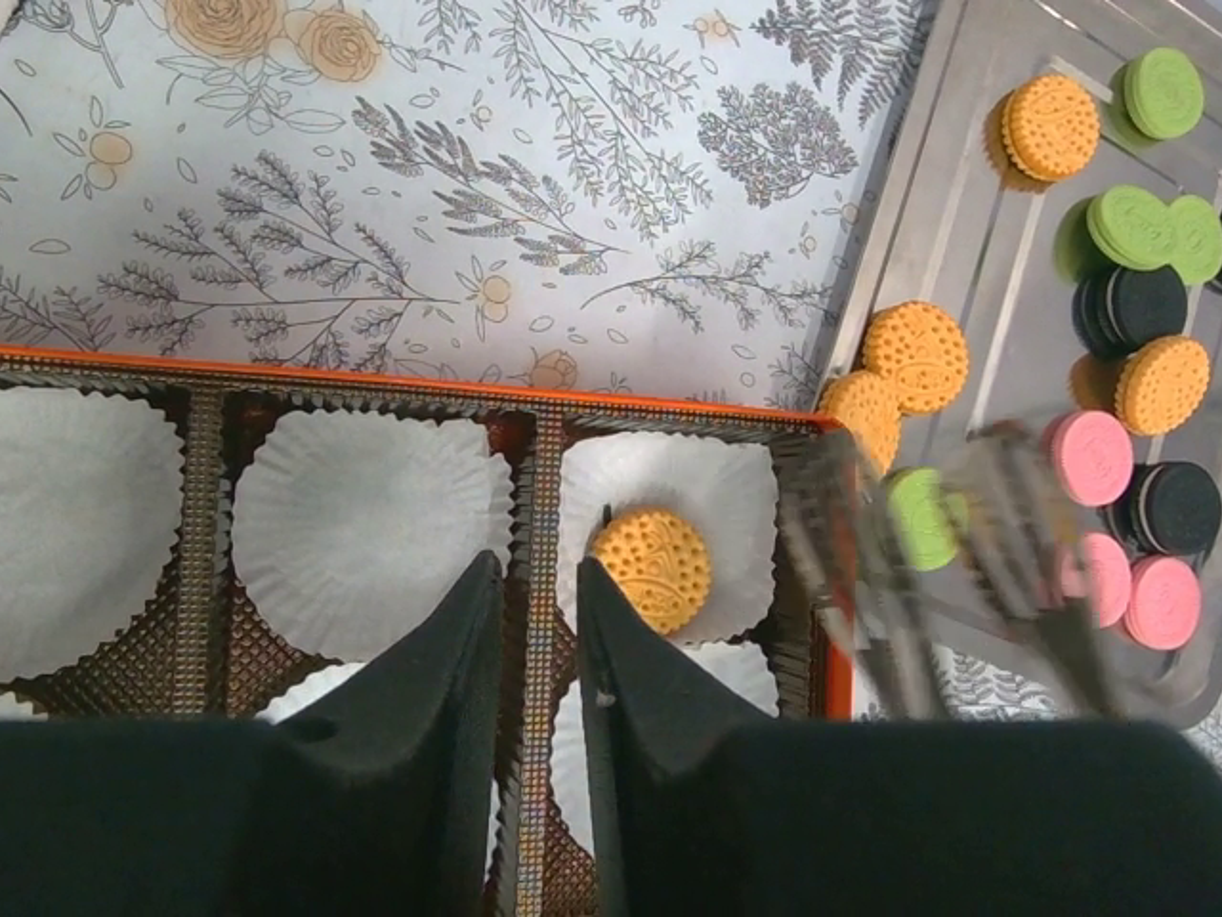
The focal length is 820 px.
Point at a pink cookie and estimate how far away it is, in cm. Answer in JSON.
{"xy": [1165, 591], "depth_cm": 39.0}
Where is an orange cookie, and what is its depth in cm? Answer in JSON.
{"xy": [1165, 371], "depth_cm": 37.9}
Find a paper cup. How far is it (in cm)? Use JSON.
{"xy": [12, 526], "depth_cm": 25.8}
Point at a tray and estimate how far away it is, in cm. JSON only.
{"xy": [980, 239], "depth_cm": 37.6}
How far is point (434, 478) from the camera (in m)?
0.28
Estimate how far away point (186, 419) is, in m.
0.25
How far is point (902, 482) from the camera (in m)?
0.35
